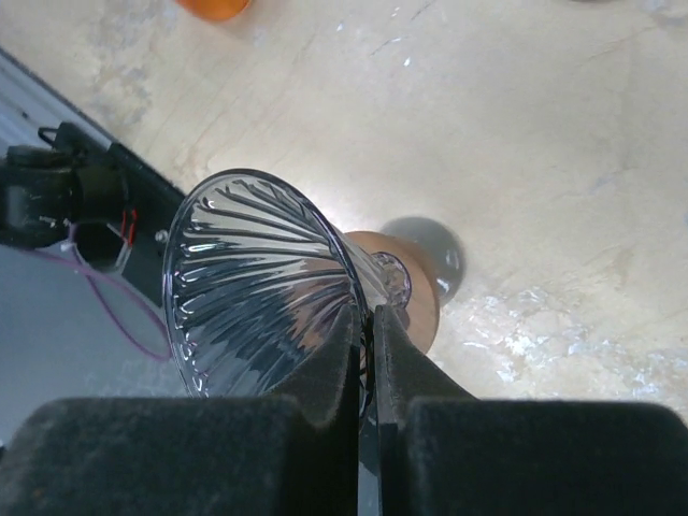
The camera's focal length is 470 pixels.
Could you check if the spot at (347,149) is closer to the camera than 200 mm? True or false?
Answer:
false
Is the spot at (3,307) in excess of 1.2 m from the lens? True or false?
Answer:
false
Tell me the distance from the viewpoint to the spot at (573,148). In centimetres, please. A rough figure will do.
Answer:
Maybe 36 cm.
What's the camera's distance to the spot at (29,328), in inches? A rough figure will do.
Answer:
Somewhere near 26 in.
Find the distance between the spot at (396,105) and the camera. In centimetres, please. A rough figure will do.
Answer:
Depth: 41 cm.
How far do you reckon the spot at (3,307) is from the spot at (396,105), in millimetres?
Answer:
My estimate is 606 mm.
